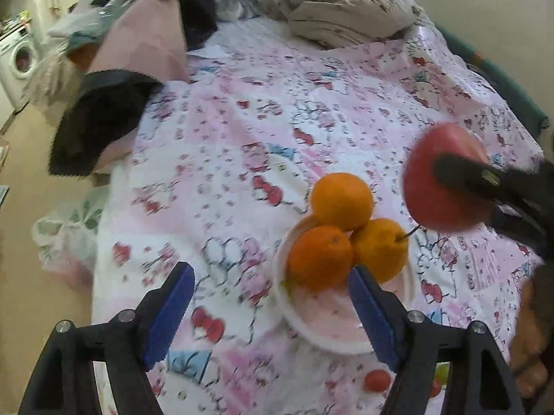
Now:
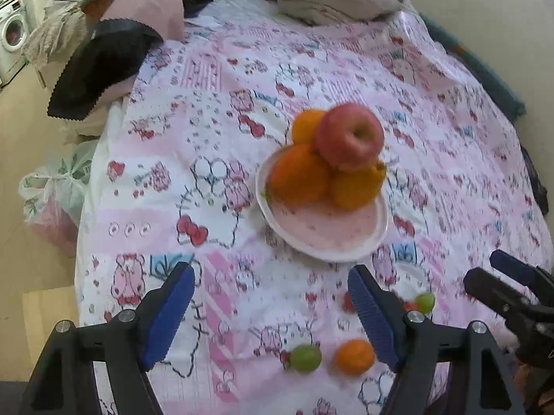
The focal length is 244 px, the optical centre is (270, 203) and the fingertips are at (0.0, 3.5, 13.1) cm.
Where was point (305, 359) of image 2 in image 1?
out of view
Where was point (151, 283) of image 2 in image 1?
[169, 381]
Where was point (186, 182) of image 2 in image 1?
[198, 269]
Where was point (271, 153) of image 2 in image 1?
[290, 228]
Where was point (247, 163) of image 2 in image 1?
[264, 240]
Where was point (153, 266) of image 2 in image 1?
[170, 362]
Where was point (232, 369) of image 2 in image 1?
out of view
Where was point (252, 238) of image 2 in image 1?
[272, 331]
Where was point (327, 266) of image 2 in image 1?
[349, 356]
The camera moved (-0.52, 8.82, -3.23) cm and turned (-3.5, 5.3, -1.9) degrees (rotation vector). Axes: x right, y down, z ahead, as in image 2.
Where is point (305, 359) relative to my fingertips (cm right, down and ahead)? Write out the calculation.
In image 1: out of view, so can't triangulate
Estimated depth ≈ 20.7 cm
Right of the camera ≈ 3.5 cm
Down from the camera ≈ 15.8 cm
Offset = (right, down, depth) − fingertips = (3.5, 15.8, 20.7) − (0.0, 3.5, 13.1) = (3.5, 12.3, 7.6) cm
Between the fingers? no
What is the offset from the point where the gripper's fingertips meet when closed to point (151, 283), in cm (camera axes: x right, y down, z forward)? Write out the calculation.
In image 1: (169, 381)
Lens distortion: too large to triangulate
Estimated depth ≈ 22.8 cm
Right of the camera ≈ -12.8 cm
Down from the camera ≈ 8.6 cm
Offset = (right, down, depth) − fingertips = (-12.8, 8.6, 22.8) − (0.0, 3.5, 13.1) = (-12.8, 5.1, 9.7) cm
Between the fingers? no
